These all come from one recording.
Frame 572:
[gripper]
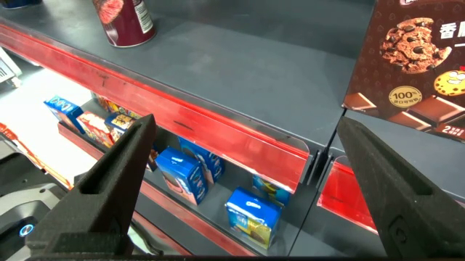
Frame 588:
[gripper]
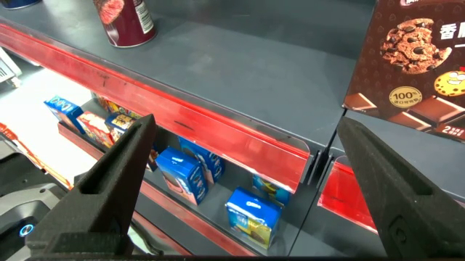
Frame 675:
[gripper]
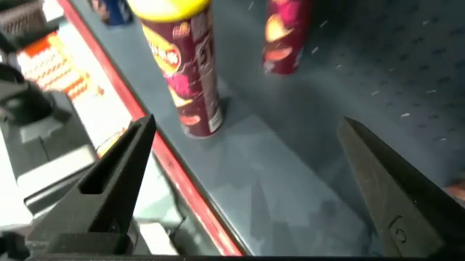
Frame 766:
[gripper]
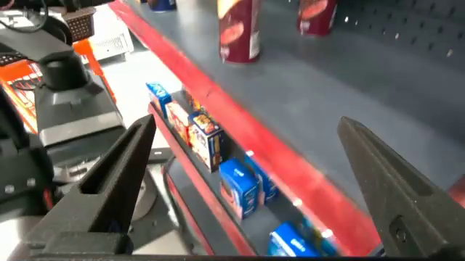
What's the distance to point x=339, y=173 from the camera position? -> 0.222 m.
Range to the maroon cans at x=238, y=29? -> 0.319 m.
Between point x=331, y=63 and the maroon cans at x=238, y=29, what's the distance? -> 0.156 m.
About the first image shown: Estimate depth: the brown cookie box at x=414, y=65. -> 0.156 m.
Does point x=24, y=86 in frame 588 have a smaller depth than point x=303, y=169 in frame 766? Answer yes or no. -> No.
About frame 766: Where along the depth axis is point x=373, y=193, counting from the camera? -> 0.093 m.
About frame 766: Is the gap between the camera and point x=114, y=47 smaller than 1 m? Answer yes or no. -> No.
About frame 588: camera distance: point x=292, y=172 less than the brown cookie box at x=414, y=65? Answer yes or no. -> No.
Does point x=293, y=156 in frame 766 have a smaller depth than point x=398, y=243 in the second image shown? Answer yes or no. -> No.
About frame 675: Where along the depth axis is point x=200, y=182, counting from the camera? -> 0.334 m.
